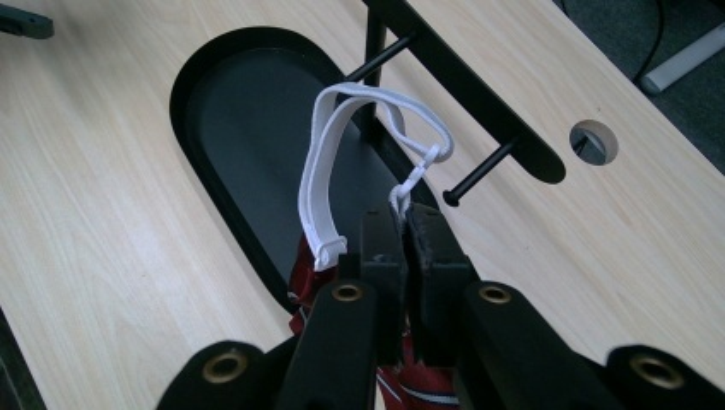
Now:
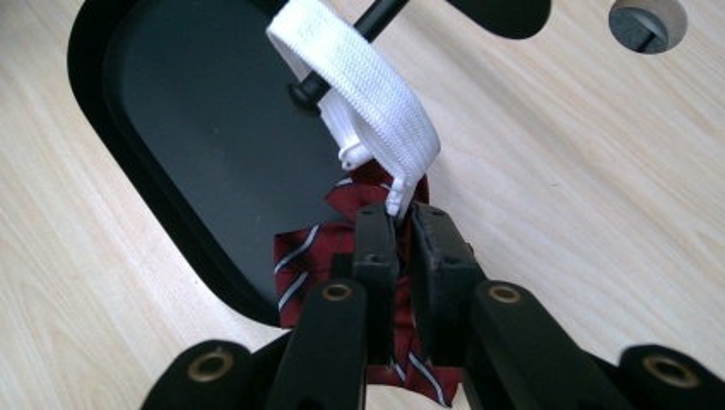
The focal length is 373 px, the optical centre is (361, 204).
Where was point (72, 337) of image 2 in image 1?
[134, 326]
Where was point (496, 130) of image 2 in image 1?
[490, 203]
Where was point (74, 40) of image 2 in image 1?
[178, 81]
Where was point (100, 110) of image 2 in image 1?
[183, 140]
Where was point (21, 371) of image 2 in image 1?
[84, 351]
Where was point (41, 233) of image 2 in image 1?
[115, 234]
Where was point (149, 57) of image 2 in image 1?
[228, 104]
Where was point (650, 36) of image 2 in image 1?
[595, 152]
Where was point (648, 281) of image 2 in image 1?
[585, 323]
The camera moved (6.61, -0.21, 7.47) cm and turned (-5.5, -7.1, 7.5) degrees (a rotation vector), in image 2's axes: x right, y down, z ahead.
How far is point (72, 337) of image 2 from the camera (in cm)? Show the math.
In image 1: (134, 326)
Lens distortion: small
With the camera's turn undone = (134, 326) rotated by (5.5, 7.1, -7.5) degrees = (212, 304)
Parallax in x = 212 − 72 = 140 px
Pixels from centre = 212 − 361 = -149 px
Depth = (focal length × move right − pixels from centre × move ahead) / parallax = (373 × 6.61 − (-149) × 7.47) / 140 = (2465.53 − (-1113.03)) / 140 = 3578.56 / 140 = 25.6 cm
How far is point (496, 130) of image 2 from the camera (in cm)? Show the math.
In image 1: (490, 203)
Lens distortion: small
With the camera's turn undone = (490, 203) rotated by (5.5, 7.1, -7.5) degrees = (542, 145)
Parallax in x = 542 − 496 = 46 px
Pixels from centre = 542 − 361 = 181 px
Depth = (focal length × move right − pixels from centre × move ahead) / parallax = (373 × 6.61 − 181 × 7.47) / 46 = (2465.53 − 1352.07) / 46 = 1113.46 / 46 = 24.2 cm
